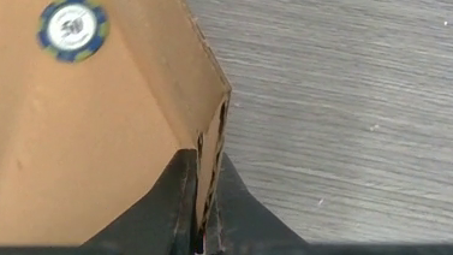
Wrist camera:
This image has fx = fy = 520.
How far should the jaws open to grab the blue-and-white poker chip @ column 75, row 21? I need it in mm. Around 40 mm, I'd say.
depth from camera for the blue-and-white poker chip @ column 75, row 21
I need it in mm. Its depth is about 293 mm.
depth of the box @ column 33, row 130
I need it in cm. Roughly 28.1 cm from the viewpoint.
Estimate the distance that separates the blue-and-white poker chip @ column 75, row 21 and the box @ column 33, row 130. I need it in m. Somewhere around 0.065 m.
